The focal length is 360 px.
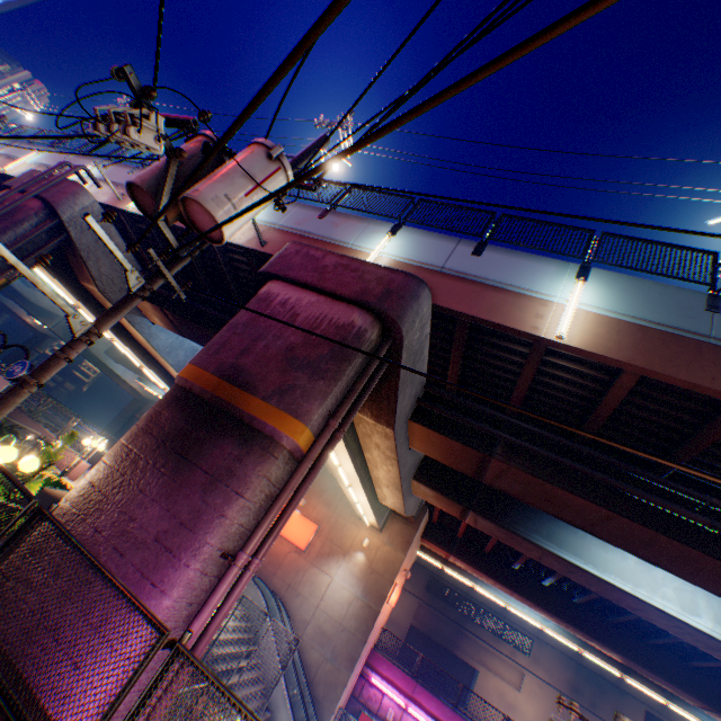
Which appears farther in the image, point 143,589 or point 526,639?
point 526,639

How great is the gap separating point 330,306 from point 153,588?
5.76 meters

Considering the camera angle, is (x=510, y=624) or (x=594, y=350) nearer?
(x=594, y=350)

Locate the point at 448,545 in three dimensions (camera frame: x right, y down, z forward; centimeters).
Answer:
(572, 1198, 2331)

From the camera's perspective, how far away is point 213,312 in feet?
46.4

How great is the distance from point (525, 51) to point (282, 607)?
23262 mm

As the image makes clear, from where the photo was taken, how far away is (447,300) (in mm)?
8672

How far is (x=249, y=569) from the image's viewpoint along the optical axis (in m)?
6.03

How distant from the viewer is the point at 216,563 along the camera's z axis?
18.6ft

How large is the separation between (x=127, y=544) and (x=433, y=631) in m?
42.9

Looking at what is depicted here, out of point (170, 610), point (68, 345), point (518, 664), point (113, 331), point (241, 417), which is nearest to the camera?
point (68, 345)

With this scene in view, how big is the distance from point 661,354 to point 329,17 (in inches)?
332

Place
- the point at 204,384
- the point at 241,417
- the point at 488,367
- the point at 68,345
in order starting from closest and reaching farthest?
the point at 68,345
the point at 241,417
the point at 204,384
the point at 488,367

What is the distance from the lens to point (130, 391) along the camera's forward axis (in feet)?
144

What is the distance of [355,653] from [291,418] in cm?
1779

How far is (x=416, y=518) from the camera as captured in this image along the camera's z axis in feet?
69.7

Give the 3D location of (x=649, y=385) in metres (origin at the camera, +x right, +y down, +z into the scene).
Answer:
(6.11, 0.54, 7.62)

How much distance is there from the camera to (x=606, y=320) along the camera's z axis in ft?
25.3

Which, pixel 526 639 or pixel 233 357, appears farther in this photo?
pixel 526 639

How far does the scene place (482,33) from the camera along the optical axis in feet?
13.9

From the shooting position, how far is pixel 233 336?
7855 mm

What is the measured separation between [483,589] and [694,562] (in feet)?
71.9

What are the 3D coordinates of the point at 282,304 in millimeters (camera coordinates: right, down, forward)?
(-1790, -1275, 8242)
